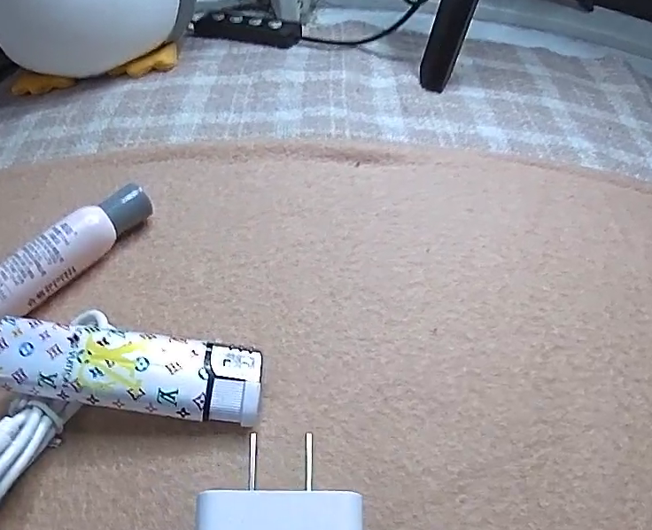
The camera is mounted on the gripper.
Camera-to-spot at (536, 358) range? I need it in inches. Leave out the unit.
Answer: 6.5
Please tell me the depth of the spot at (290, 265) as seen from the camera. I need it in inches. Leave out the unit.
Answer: 7.4
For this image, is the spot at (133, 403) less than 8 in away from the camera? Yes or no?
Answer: yes
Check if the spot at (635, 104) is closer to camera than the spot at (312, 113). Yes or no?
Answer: no
